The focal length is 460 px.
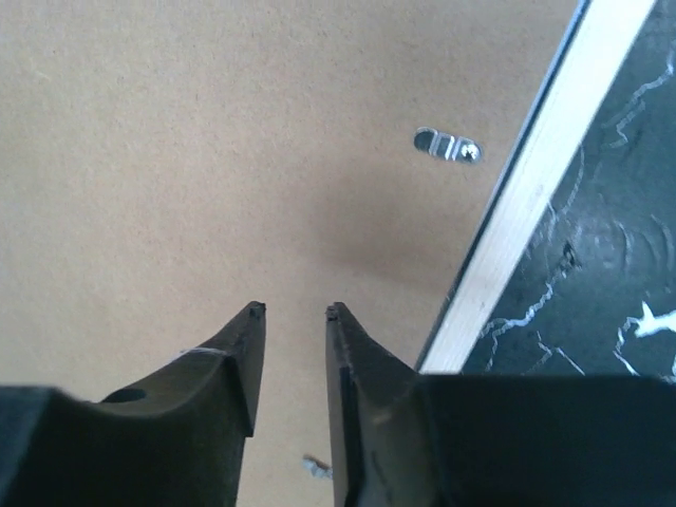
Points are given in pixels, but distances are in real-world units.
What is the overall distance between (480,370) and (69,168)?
9.05 inches

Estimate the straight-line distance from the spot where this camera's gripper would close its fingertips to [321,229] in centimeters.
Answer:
6.6

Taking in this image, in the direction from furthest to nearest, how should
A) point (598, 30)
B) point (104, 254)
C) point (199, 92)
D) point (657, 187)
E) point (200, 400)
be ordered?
point (104, 254) > point (199, 92) > point (657, 187) > point (598, 30) > point (200, 400)

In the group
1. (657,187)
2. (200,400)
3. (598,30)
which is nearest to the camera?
(200,400)

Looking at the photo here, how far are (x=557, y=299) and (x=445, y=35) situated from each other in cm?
11.2

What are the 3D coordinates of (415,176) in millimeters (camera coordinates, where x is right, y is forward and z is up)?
(31, 185, 31)

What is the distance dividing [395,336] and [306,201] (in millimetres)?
75

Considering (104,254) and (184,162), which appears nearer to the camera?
(184,162)

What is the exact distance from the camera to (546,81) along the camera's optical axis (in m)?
0.153

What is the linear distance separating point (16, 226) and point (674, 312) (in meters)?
0.332

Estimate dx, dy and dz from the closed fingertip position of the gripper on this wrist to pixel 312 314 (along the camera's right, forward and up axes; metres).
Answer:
(0.002, 0.076, -0.011)

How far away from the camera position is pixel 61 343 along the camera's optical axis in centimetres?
28.5

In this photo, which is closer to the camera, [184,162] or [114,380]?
[184,162]

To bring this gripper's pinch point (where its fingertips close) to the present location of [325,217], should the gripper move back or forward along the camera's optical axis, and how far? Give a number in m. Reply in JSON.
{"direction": "forward", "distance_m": 0.056}

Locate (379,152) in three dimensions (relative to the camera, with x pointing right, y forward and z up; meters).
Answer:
(0.016, 0.186, 0.041)

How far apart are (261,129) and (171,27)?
0.055m

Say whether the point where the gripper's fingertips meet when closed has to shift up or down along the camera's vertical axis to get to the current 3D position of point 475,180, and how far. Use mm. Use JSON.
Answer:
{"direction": "up", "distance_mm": 47}

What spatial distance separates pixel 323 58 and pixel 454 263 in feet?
0.318

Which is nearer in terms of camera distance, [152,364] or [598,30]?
[598,30]

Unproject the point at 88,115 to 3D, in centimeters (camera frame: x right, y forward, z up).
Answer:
(-12.2, 21.7, 6.7)

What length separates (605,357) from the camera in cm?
19.4

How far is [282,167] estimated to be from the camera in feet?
0.658

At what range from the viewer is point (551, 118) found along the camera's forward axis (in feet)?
0.510

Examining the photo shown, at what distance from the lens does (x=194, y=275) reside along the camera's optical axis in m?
0.239

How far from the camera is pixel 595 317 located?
0.188 m

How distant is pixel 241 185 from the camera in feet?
0.689

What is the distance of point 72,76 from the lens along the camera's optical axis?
0.211 metres
